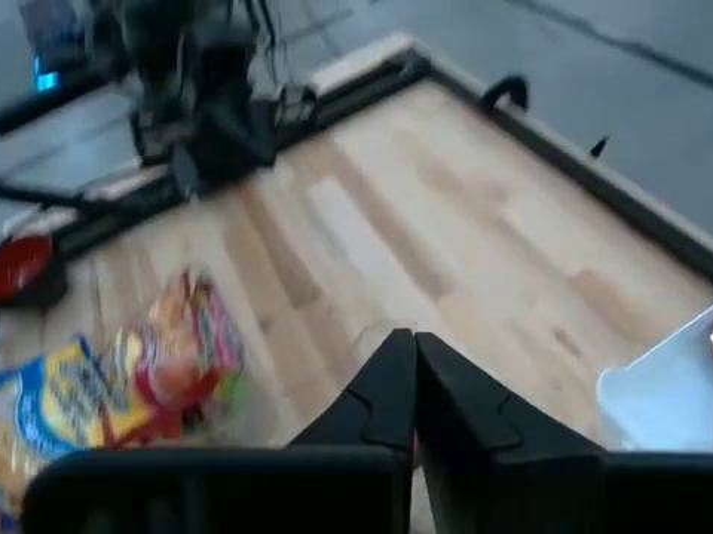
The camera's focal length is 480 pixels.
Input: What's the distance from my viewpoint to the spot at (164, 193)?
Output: 72.9cm
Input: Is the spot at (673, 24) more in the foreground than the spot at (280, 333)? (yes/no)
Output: no
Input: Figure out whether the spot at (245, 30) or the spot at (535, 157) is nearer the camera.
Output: the spot at (245, 30)
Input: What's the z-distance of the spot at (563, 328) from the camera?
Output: 45.9cm
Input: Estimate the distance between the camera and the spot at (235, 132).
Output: 43.5cm
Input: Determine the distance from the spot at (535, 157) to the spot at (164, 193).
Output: 53.1cm
